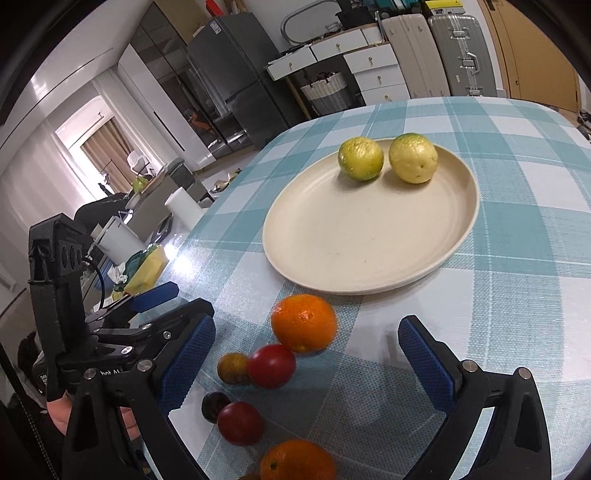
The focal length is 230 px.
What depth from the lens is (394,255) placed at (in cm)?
16.6

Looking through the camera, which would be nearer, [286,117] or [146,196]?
[146,196]

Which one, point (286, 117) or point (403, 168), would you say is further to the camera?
point (286, 117)

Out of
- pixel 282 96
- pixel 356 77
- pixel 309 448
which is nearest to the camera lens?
pixel 309 448

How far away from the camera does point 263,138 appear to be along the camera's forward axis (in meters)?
2.135

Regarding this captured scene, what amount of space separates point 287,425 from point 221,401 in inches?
2.11

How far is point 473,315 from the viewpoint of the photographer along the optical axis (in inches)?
4.39

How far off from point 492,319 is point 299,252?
0.170m

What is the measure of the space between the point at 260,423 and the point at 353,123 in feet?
1.568

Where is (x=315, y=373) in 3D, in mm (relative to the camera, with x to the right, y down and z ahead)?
(6, 80, 138)

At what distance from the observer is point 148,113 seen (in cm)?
221.1

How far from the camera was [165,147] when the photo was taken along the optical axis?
8.715 feet

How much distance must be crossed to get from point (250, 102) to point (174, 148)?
1.772 meters

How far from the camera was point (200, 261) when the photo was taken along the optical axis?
0.308 m

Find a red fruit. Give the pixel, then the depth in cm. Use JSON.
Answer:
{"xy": [239, 423], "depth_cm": 10.9}

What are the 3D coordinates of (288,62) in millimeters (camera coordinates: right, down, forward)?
(-145, -1579, 1347)

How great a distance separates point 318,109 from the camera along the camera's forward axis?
1.698 meters

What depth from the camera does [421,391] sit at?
10.1cm
